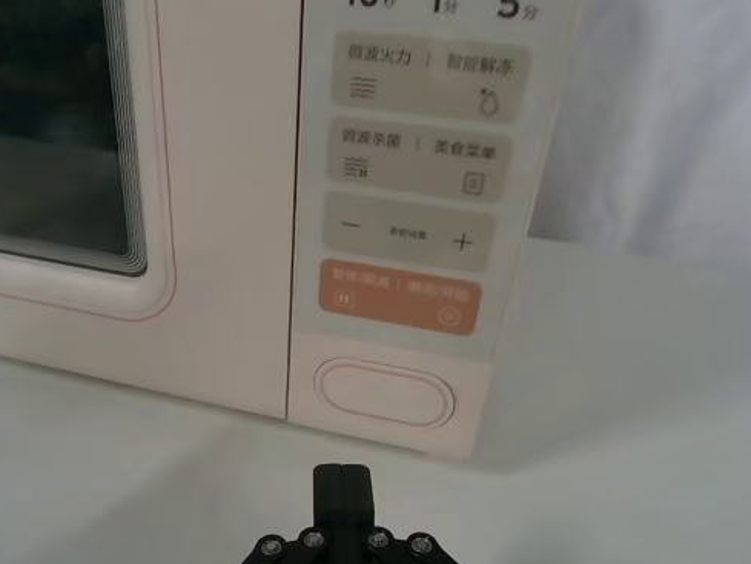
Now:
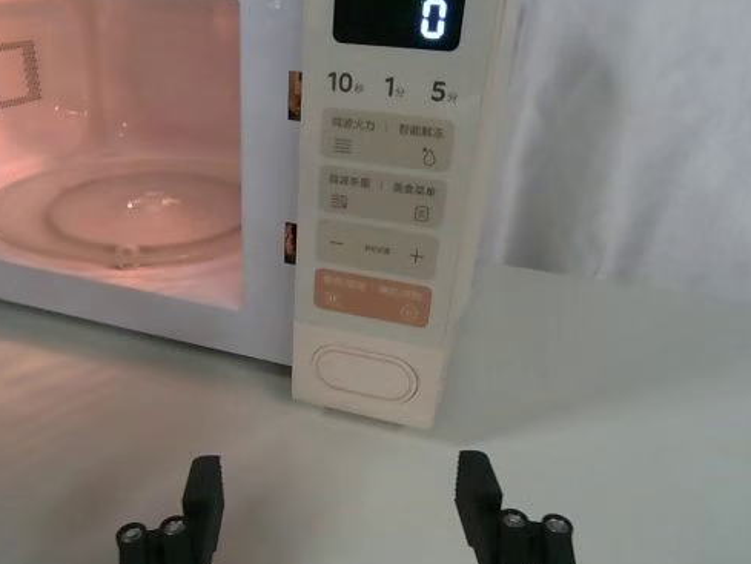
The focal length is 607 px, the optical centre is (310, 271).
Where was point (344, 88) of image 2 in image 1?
[368, 0]
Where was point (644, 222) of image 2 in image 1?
[668, 184]
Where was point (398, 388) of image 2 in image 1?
[429, 410]
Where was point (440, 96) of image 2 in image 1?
[511, 10]
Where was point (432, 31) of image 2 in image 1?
out of view
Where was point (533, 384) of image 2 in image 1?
[575, 386]
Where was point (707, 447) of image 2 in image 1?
out of view
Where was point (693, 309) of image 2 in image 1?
[734, 284]
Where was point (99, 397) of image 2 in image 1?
[36, 427]
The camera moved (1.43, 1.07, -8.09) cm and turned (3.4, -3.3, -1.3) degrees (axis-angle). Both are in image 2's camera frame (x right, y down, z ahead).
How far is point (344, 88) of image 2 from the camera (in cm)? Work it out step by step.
Match in image 1: (368, 0)
Lens distortion: small
Corrected for the turn = (368, 0) rotated by (-3.4, 3.3, 1.3) degrees = (407, 42)
Shift in x = 407 − 344 = 63 px
Pixels from centre = 407 − 310 = 97 px
Depth = (focal length × move right − pixels from centre × move ahead) ÷ shift = (607 × 1.43 − 97 × (-8.09)) ÷ 63 = (868.01 − (-784.73)) ÷ 63 = 1652.74 ÷ 63 = 26.2 cm
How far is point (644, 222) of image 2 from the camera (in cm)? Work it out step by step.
Match in image 1: (668, 184)
Lens distortion: small
Corrected for the turn = (668, 184) rotated by (-3.4, 3.3, 1.3) degrees = (716, 227)
Shift in x = 716 − 644 = 72 px
Pixels from centre = 716 − 310 = 406 px
Depth = (focal length × move right − pixels from centre × move ahead) ÷ shift = (607 × 1.43 − 406 × (-8.09)) ÷ 72 = (868.01 − (-3284.54)) ÷ 72 = 4152.55 ÷ 72 = 57.7 cm
